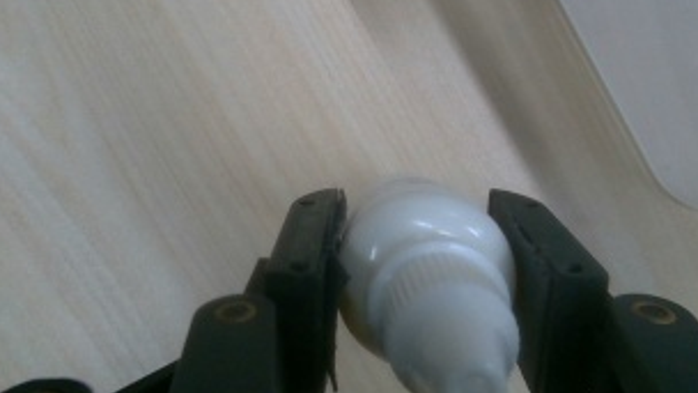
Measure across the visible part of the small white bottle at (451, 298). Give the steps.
True size ≈ 2.8 cm
Edge pixels: (342, 304), (512, 296)
Apparent size = √((512 - 342)² + (304 - 296)²) = 170 px
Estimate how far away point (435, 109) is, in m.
0.154
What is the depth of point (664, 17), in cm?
15.7
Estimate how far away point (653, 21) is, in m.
0.157
